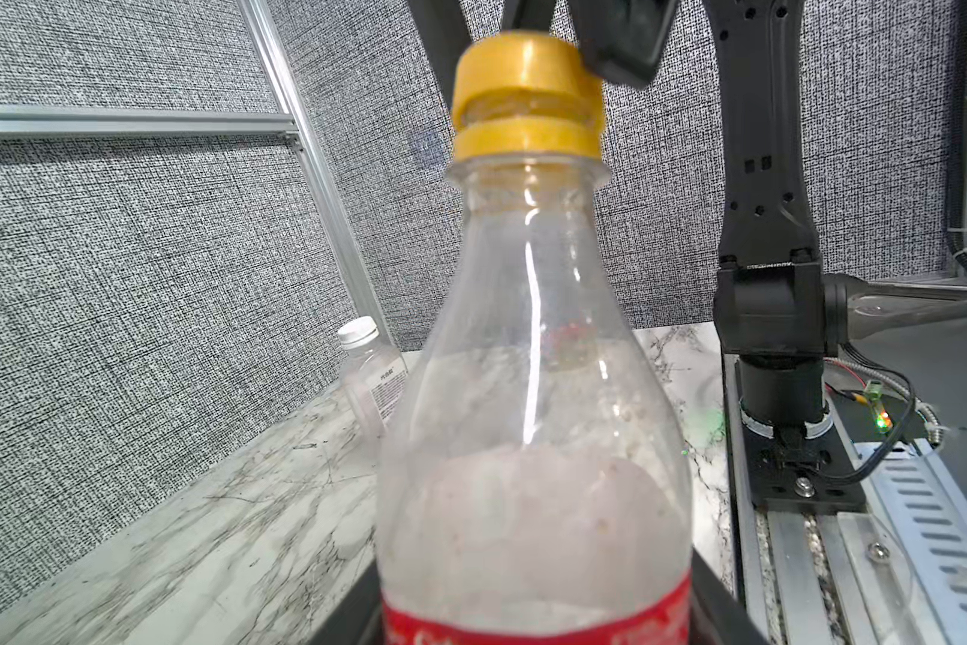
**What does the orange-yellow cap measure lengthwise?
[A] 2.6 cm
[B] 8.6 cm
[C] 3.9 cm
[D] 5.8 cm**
A

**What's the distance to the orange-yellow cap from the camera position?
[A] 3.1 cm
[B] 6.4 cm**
B

